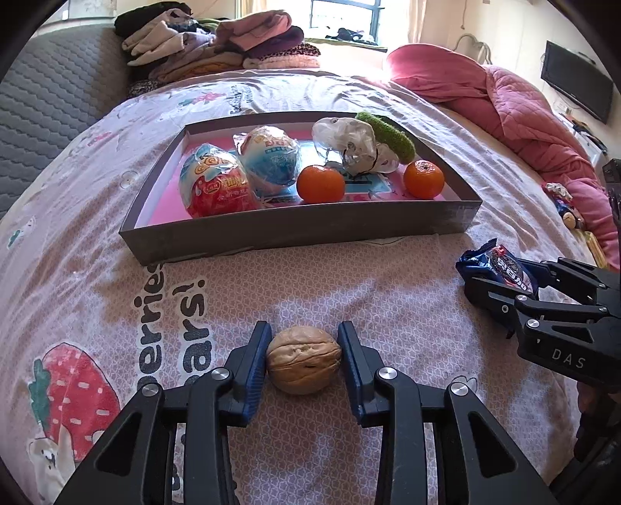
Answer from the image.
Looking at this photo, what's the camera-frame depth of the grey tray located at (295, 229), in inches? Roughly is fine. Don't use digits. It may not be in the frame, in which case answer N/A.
six inches
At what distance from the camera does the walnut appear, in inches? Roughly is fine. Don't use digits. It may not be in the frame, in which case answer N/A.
four inches
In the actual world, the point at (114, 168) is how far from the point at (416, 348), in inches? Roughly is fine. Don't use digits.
sixteen inches
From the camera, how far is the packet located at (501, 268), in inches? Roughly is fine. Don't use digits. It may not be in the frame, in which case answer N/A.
five inches
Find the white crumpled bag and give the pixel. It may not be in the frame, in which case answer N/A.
(355, 144)
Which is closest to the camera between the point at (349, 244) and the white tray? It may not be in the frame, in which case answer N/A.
N/A
